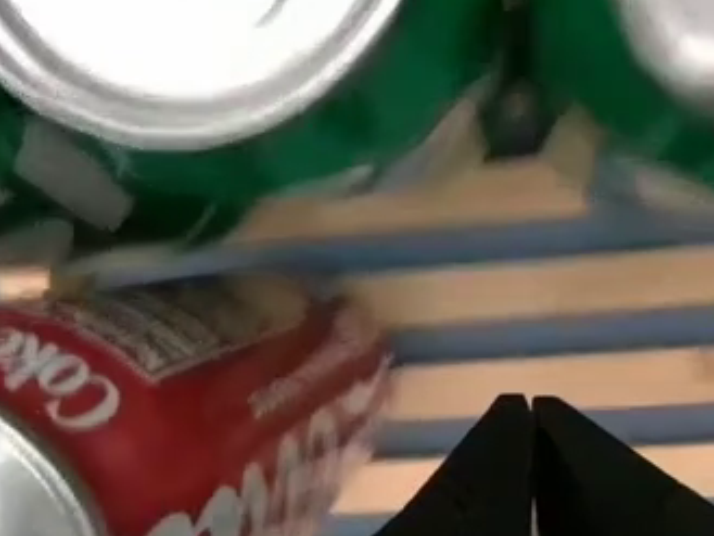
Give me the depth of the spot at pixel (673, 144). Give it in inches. Roughly 3.0 in.
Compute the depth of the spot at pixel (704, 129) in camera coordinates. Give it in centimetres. Roughly 7.0 cm.
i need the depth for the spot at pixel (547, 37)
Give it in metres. Roughly 0.082 m.
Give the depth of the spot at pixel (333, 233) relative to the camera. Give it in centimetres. Roughly 20.2 cm.
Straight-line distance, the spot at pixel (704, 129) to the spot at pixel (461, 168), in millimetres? Roughly 122 mm.
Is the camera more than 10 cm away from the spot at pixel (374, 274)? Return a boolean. True
